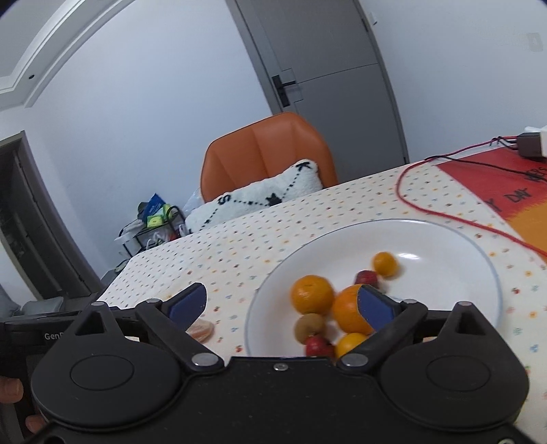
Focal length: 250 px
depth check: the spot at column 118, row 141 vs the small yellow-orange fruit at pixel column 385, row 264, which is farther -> The spot at column 118, row 141.
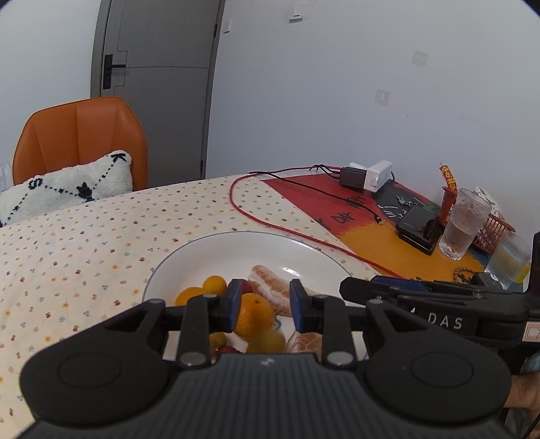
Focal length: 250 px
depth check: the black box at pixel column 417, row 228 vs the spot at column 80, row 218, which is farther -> The black box at pixel column 417, row 228.
